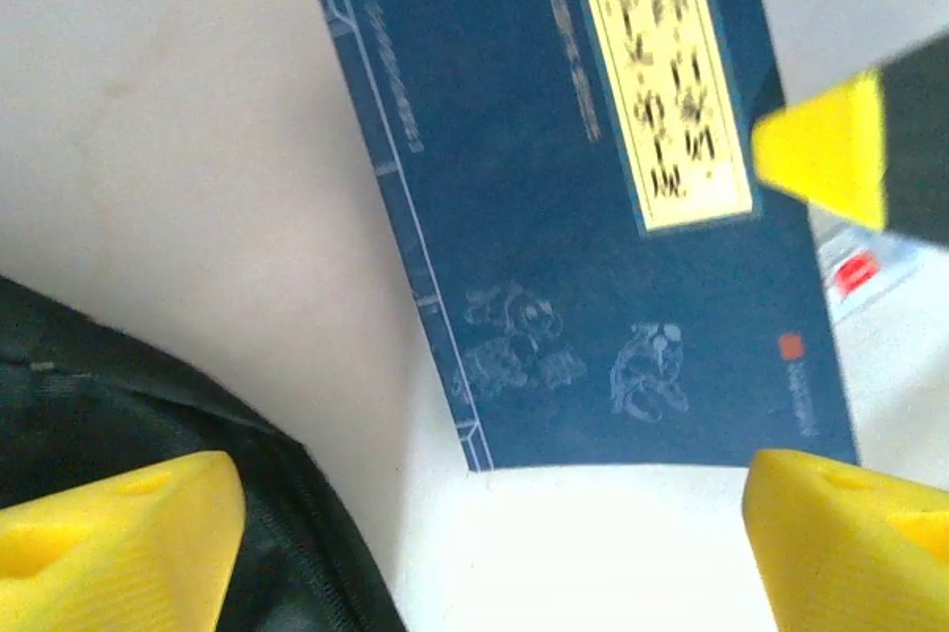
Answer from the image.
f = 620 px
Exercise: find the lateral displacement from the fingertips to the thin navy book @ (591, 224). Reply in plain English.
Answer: 30mm to the right, more or less.
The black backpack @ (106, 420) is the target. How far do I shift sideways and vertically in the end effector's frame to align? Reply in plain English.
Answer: It's 118mm to the left and 59mm down in the gripper's frame.
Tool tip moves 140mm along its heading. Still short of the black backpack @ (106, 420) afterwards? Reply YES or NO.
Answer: NO.
